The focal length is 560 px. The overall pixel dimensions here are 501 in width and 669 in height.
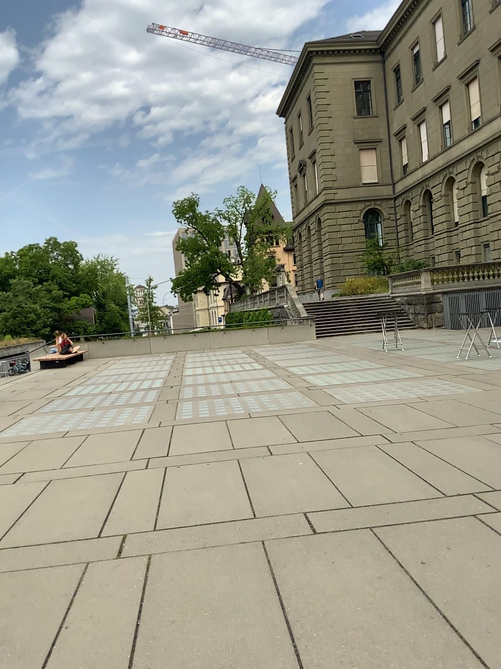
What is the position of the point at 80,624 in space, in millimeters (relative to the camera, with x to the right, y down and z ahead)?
(-873, 1491, 2844)

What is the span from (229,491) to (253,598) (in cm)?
180

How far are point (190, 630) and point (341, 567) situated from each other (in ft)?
3.21

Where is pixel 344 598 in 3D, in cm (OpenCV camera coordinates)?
(48, 139, 290)

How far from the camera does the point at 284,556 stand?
11.3 ft

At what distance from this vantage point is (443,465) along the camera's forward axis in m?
4.83

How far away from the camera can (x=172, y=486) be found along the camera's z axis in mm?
4996

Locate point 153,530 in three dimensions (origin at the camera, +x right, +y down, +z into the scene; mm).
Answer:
(-701, 1421, 3998)

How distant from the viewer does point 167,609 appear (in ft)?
9.62

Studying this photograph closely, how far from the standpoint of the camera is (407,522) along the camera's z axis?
3799 millimetres

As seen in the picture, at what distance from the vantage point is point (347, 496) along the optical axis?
14.3ft

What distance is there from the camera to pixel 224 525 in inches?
158

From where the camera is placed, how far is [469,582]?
2.96 meters

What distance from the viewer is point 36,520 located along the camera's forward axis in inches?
172
